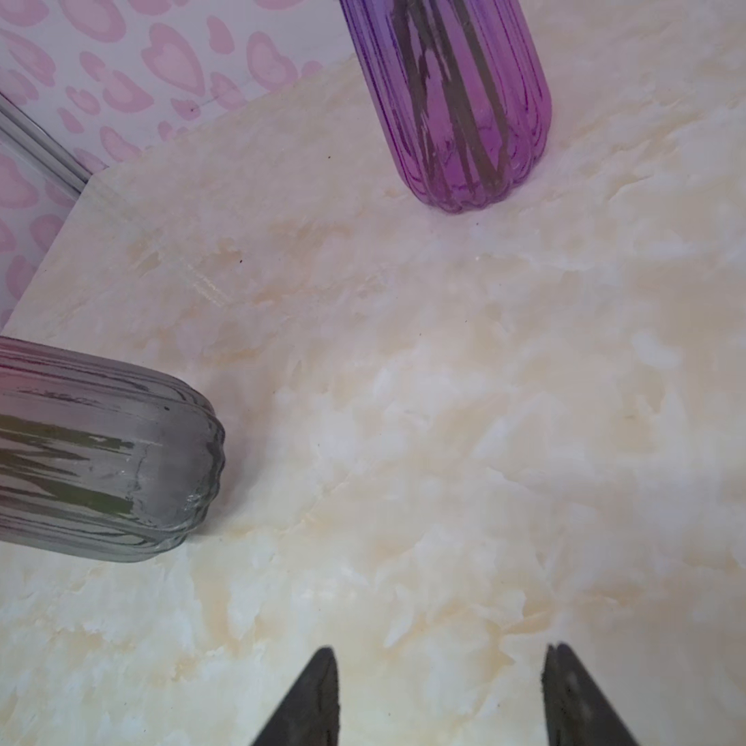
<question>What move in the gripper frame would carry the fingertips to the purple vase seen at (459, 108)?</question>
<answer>1.5 cm to the right; 11.3 cm up; 22.9 cm forward.</answer>
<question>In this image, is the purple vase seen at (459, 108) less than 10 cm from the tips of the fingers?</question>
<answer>No.</answer>
